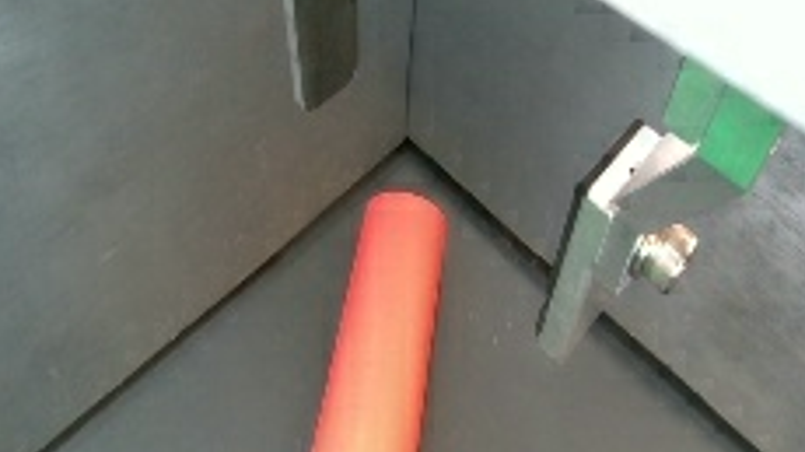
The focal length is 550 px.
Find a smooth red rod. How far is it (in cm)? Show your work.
Location: (379, 355)
Endpoints: (334, 349), (430, 368)
Apparent size = sqrt((430 - 334)**2 + (368 - 349)**2) = 98 px
True size ~ 5.3 cm
Distance = focal length * true size / apparent size = 550 * 5.3 / 98 = 29.7 cm
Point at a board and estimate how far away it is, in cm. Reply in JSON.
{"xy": [719, 127], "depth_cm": 9.0}
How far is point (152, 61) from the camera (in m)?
0.316
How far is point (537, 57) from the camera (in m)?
0.361
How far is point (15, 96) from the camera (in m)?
0.283
